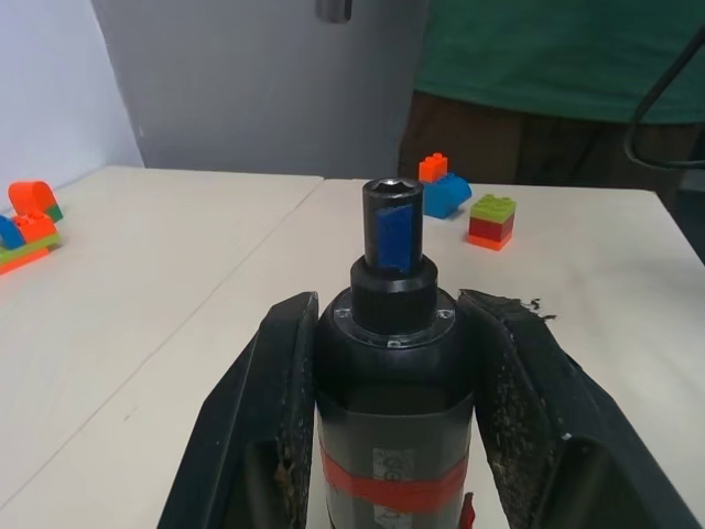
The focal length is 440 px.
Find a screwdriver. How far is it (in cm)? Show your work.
Location: (393, 365)
Opposite edges: (317, 356), (470, 353)
Apparent size = √((470 − 317)² + (356 − 353)²) = 153 px
Physical size ≈ 2.9 cm
Distance from the camera = focal length × physical size / apparent size = 440 × 2.9 / 153 = 8.3 cm
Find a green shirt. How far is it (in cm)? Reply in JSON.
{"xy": [556, 56], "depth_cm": 49.2}
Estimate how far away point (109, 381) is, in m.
0.286
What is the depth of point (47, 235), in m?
0.457
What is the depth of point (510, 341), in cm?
7.2
